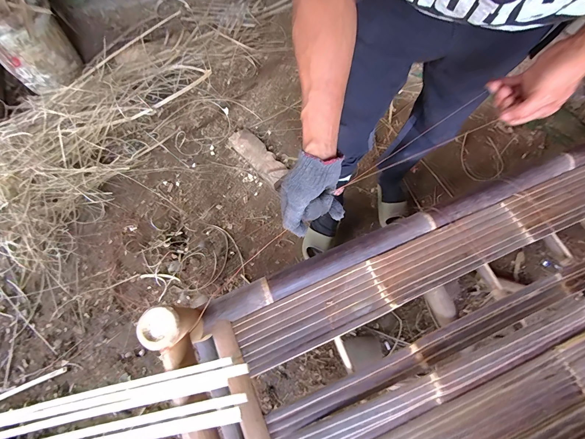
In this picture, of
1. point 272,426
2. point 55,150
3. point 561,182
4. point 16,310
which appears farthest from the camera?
point 55,150

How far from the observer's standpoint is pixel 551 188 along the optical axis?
31.15 inches

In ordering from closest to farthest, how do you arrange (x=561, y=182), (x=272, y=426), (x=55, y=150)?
(x=272, y=426) < (x=561, y=182) < (x=55, y=150)

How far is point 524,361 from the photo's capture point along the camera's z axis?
25.32 inches

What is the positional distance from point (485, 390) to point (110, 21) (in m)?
2.043

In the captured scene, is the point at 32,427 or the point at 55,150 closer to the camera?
the point at 32,427

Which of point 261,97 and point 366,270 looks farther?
point 261,97

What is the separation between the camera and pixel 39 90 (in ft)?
3.985

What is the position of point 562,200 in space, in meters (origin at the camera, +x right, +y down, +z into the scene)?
(0.728, -0.053, 0.777)

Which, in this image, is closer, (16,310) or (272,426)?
(272,426)

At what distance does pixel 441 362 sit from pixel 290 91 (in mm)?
1176

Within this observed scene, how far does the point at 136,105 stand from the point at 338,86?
1.106 meters

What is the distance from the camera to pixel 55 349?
95.4 centimetres

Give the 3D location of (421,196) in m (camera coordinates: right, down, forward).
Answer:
(0.512, -0.093, 1.145)

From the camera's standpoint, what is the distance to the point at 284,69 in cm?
135.7

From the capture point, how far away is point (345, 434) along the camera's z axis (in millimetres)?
608

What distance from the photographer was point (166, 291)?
3.339 feet

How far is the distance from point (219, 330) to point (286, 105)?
39.31 inches

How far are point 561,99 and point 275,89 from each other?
1.127 m

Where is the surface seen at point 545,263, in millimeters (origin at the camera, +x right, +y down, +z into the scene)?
(927, 159, 1057)

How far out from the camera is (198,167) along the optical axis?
1.195 m

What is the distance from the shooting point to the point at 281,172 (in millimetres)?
1145

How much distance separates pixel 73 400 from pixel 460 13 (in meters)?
0.907
